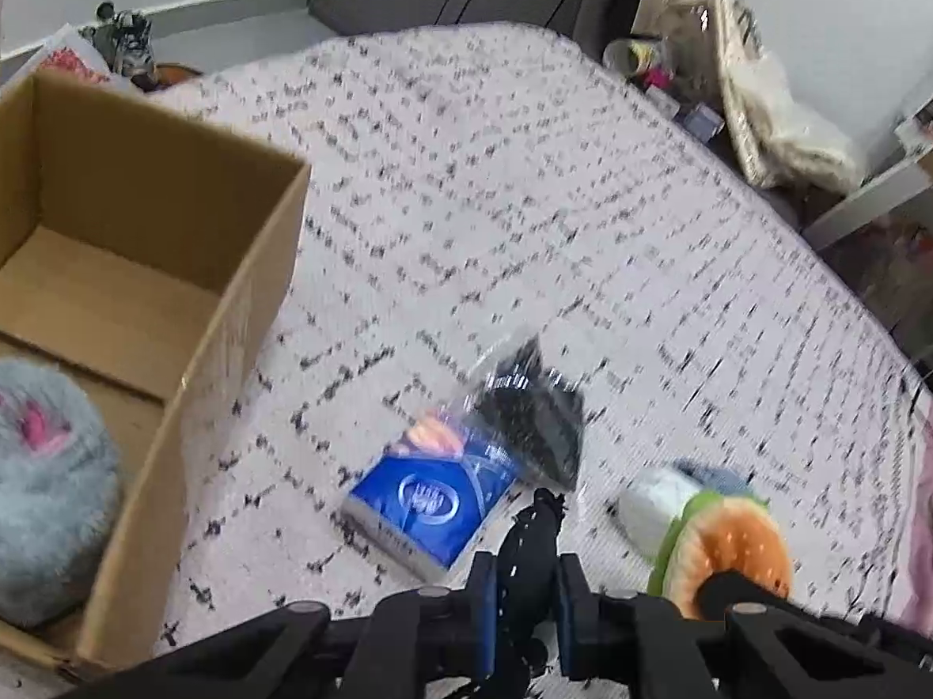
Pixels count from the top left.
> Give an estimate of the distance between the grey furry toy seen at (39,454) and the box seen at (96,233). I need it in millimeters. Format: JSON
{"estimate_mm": 146}
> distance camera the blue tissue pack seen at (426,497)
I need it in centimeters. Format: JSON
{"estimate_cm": 23.3}
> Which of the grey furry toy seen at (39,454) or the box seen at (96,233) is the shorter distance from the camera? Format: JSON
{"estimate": "grey furry toy"}
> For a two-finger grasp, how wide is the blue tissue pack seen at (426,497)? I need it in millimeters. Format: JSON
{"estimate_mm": 50}
